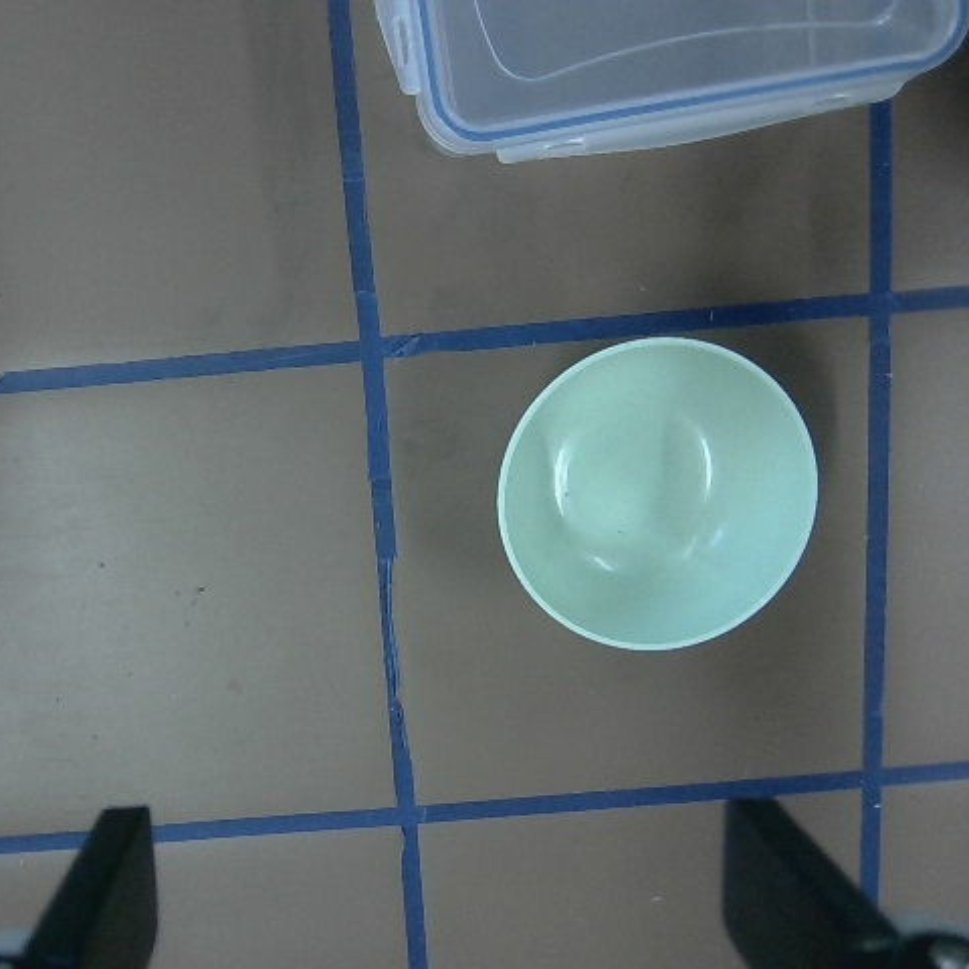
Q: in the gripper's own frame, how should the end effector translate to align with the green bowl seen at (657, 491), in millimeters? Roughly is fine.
right by 128, up by 22

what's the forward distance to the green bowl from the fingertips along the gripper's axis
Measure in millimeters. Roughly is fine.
295

